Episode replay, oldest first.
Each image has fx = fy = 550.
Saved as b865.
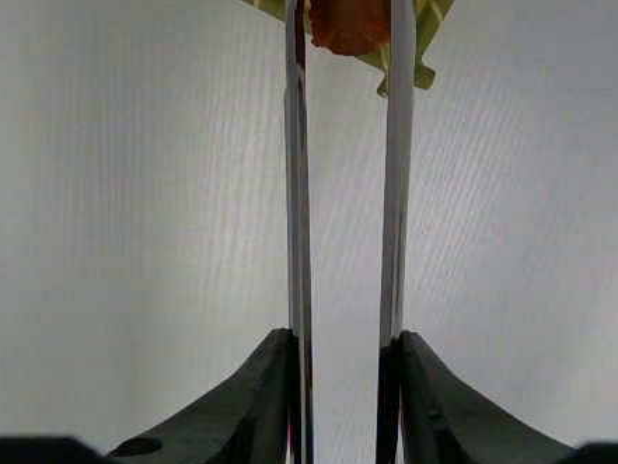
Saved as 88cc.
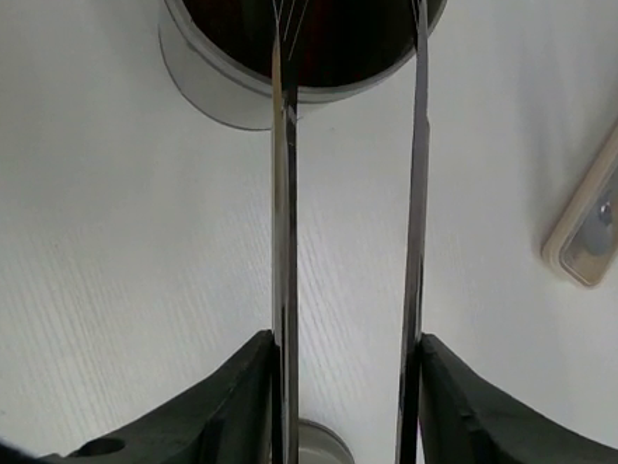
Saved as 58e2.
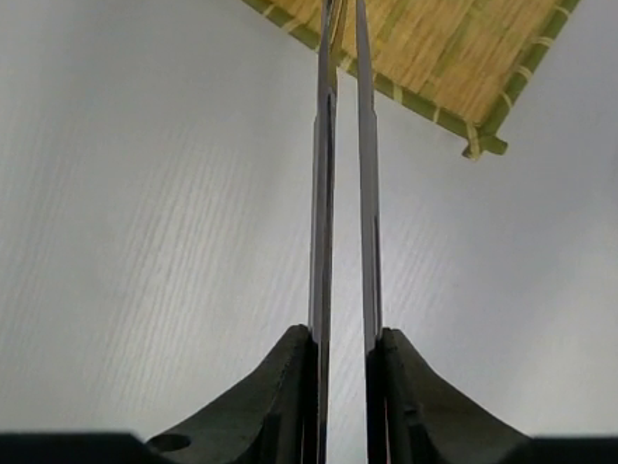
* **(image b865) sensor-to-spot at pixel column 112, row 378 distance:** 0.329 m
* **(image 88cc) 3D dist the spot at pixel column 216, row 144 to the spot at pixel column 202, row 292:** 0.090 m
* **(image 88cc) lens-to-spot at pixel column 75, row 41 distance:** 0.315 m
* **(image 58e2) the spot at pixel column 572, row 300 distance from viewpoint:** 0.321 m
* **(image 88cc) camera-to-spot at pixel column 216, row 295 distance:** 0.345 m
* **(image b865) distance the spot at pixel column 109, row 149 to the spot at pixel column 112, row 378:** 0.140 m
